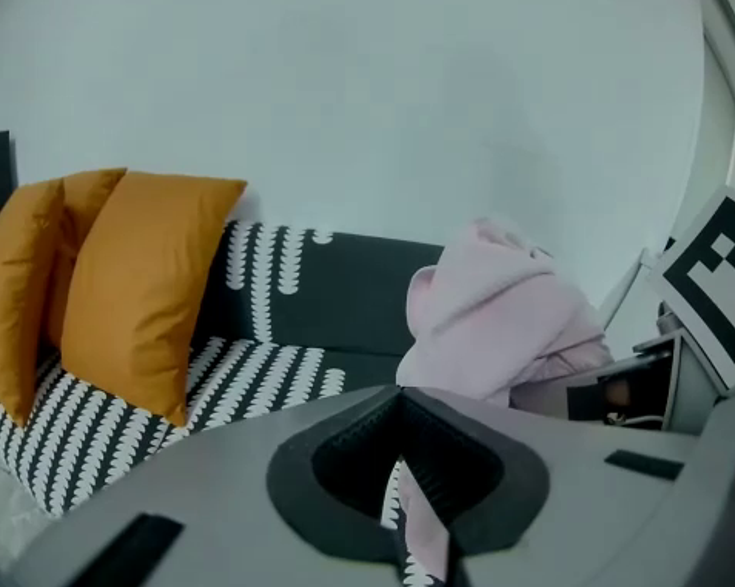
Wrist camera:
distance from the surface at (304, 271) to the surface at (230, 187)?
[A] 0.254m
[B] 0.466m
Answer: [A] 0.254m
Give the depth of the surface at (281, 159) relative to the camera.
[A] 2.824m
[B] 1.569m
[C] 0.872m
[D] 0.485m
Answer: [D] 0.485m
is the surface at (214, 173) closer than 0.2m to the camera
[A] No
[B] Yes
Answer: [A] No
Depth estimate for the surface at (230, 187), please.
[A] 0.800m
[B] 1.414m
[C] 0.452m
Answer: [C] 0.452m
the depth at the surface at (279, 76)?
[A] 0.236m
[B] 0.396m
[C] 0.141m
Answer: [B] 0.396m
